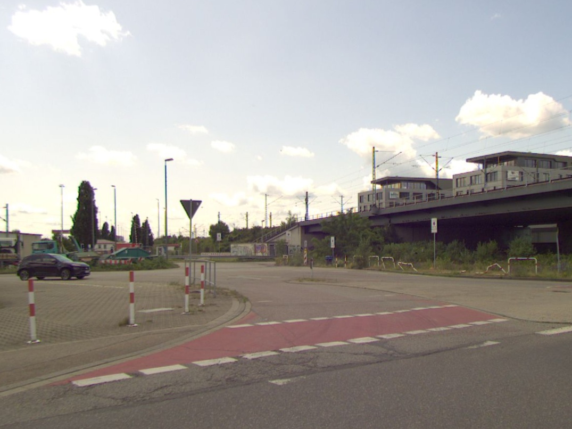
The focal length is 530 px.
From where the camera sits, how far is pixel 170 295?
16.1m

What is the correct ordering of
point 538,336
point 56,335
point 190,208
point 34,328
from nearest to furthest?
point 538,336 < point 56,335 < point 34,328 < point 190,208

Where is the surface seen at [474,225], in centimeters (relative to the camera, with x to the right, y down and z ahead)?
(2820, 171, 7872)

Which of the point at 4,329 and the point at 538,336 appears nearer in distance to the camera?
the point at 538,336

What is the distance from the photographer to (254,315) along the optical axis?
11.4 metres

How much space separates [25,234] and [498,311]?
76.7 metres

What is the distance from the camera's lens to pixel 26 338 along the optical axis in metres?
8.99

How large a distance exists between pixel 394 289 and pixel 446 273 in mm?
13482

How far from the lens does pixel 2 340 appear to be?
8.86 meters

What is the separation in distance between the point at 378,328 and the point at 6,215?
66953 mm

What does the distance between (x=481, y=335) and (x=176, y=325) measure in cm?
547

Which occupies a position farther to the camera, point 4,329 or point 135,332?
point 4,329

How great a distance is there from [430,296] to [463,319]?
659cm

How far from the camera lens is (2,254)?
45.9 metres

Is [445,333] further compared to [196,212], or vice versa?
[196,212]

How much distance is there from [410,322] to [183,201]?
1198 centimetres

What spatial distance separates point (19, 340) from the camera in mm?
8849

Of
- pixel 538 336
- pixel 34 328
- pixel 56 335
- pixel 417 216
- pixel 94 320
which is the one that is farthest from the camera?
pixel 417 216

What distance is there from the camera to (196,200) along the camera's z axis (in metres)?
20.3

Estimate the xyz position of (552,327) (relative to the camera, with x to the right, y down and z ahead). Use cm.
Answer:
(498, 203, 977)

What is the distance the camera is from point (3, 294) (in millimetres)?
17343

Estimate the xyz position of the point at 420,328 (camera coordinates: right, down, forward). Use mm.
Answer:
(2453, 2002, 9538)

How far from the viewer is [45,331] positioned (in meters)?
9.70
